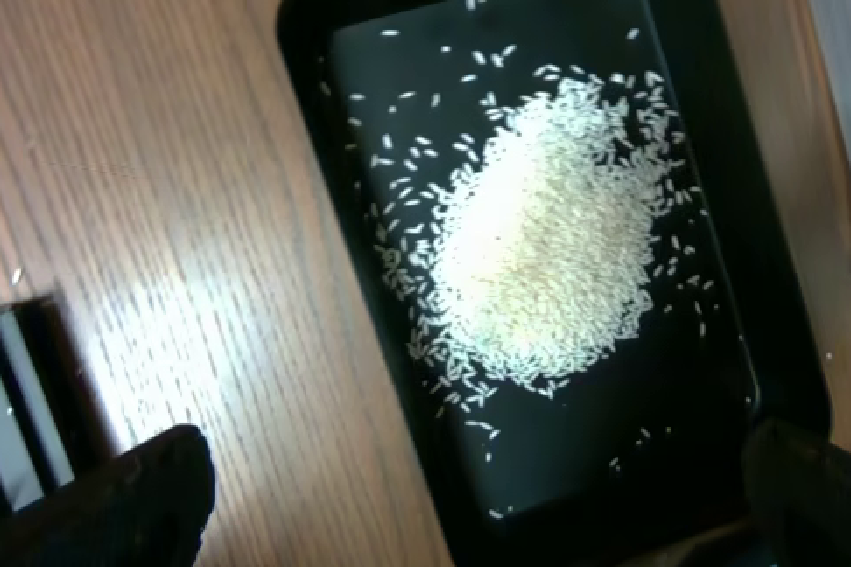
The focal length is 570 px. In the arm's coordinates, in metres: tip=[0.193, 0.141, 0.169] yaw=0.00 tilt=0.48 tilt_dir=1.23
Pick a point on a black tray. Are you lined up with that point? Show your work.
Black tray: at (687, 385)
Going straight down, the gripper lands at: (410, 320)
Gap right in the image ≈ 0.141 m
Gap up in the image ≈ -0.035 m
Image right, in the arm's axes = (cos(yaw), sin(yaw)) = (cos(0.00), sin(0.00)) = (1.000, 0.000)
Image up, in the arm's axes = (-sin(yaw), cos(yaw)) = (0.000, 1.000)
Move = gap right × image right + gap up × image up = 0.141 × (1.000, 0.000) + (-0.035) × (0.000, 1.000) = (0.141, -0.035) m
New position = tip + move = (0.193, 0.141) + (0.141, -0.035) = (0.334, 0.106) m
Length of the move = √(0.141² + (-0.035)²) = 0.145 m
Lined up (within 0.02 m)? 0.145 ≥ 0.02, so no
